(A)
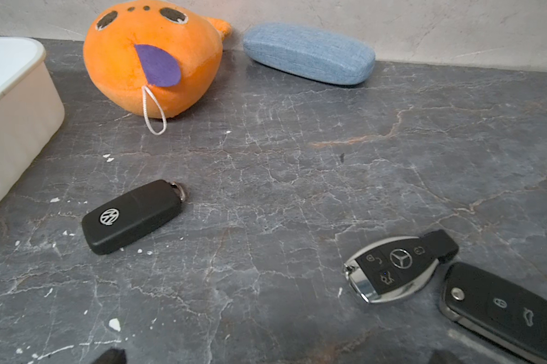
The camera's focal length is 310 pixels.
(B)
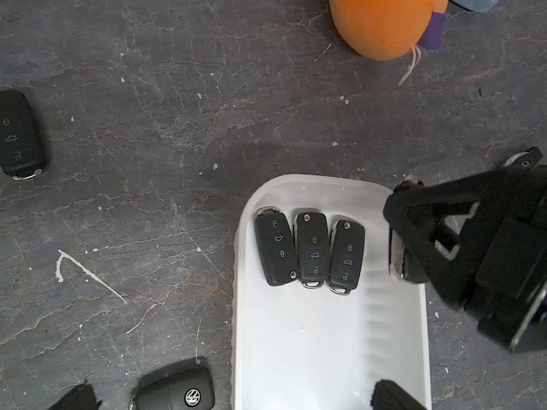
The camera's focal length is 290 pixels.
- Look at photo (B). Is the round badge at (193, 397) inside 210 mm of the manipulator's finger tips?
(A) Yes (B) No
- (A)
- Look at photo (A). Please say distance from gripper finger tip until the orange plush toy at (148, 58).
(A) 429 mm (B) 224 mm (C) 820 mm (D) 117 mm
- (B)
